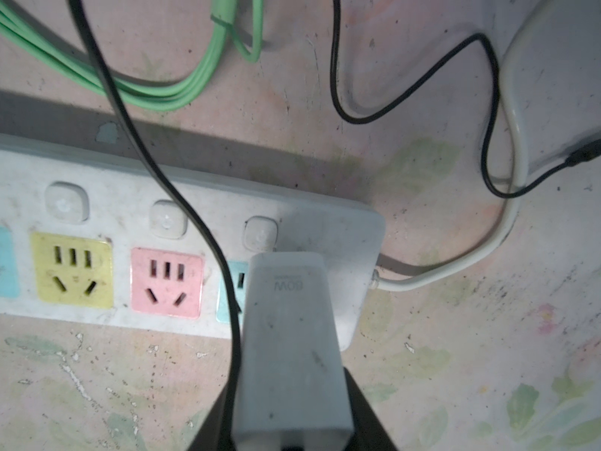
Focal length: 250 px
Of point (341, 194) and point (157, 287), is the latter farther from the camera? Reply YES or NO.

NO

